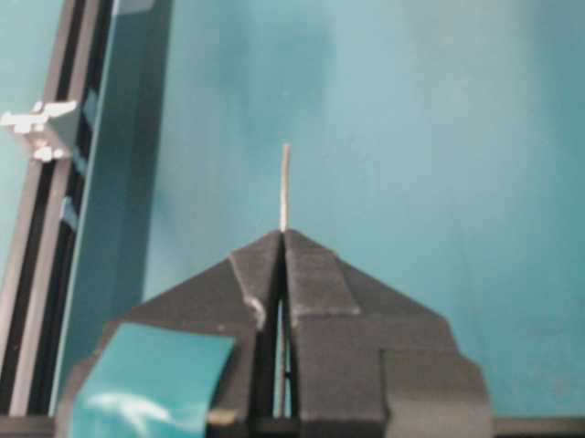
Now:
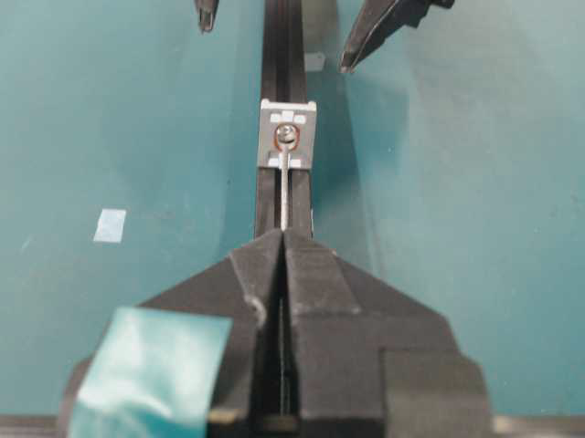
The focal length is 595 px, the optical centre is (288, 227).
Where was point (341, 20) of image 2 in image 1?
out of view
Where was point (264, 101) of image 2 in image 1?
[6, 116]
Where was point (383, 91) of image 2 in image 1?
[202, 29]
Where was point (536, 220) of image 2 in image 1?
[306, 165]
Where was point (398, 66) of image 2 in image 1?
out of view
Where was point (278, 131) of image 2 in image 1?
[26, 137]
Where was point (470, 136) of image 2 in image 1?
[272, 76]
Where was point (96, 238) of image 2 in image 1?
out of view
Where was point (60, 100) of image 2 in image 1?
out of view
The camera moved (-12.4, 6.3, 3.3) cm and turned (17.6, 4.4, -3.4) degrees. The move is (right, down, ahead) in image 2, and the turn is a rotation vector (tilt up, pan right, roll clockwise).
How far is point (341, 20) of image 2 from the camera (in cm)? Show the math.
Same point in image 1: out of view, so can't triangulate
Depth ≈ 36.9 cm
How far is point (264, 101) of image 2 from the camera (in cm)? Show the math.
Same point in image 1: (6, 116)
Lens distortion: small
Corrected for the turn = (6, 116) rotated by (-17.6, -4.4, 3.4) degrees = (-46, 281)
Shift in x = -46 - 264 = -310 px
Pixels from centre = -46 - 288 = -334 px
Depth = (focal length × move right - pixels from centre × move ahead) / shift = (595 × (-12.4) - (-334) × 3.3) / (-310) = (-7378 - (-1102.2)) / (-310) = -6275.8 / (-310) = 20.2 cm
